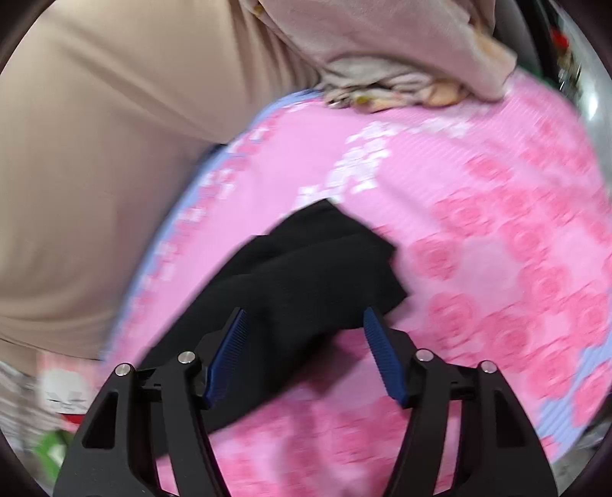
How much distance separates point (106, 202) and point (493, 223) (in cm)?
62.8

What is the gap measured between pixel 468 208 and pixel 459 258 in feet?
0.131

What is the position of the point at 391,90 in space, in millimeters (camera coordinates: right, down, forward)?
(131, -237, 272)

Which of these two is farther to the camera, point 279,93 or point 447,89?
point 279,93

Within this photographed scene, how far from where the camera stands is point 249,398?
0.504 ft

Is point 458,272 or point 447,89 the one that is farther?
point 447,89

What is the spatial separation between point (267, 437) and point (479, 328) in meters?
0.170

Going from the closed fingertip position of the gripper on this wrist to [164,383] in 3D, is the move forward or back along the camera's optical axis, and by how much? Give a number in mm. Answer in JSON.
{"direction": "back", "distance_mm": 70}

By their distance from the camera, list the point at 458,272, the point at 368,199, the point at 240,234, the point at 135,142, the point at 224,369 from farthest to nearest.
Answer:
the point at 135,142, the point at 240,234, the point at 368,199, the point at 458,272, the point at 224,369

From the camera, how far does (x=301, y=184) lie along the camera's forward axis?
262mm

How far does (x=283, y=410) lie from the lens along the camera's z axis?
0.147 meters

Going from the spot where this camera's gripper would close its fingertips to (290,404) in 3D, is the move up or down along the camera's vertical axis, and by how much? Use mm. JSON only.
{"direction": "down", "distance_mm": 79}

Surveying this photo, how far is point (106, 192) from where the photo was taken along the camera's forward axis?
1.206 feet

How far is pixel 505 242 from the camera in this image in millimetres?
106

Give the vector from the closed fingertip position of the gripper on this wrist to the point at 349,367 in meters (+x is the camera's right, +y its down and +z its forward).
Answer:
(0.029, 0.041, 0.008)

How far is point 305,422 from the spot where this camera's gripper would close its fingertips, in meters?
0.086

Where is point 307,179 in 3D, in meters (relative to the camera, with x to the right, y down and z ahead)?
(0.005, -0.078, 0.257)

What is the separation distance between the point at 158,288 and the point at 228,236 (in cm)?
27.3

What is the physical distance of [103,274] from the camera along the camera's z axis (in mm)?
463

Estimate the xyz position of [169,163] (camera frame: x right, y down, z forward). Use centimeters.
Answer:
(-30.9, -19.8, 45.1)

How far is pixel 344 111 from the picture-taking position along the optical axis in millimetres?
292

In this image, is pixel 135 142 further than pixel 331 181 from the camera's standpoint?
Yes

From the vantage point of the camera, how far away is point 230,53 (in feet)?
1.057

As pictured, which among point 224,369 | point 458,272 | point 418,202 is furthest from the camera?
point 418,202

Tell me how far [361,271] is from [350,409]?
8.9cm

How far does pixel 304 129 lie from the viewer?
1.033 ft

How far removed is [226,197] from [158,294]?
0.874 feet
